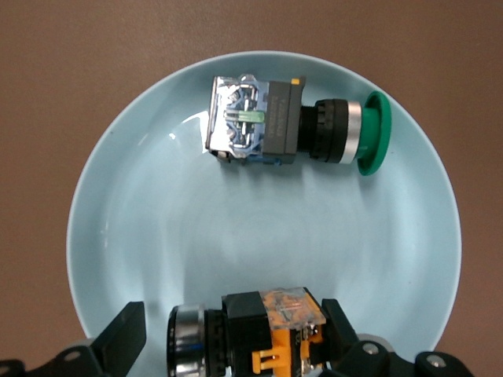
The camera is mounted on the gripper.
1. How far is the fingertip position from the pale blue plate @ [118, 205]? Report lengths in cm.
8.2 cm
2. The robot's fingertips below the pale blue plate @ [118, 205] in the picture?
Yes
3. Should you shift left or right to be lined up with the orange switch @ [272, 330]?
Right
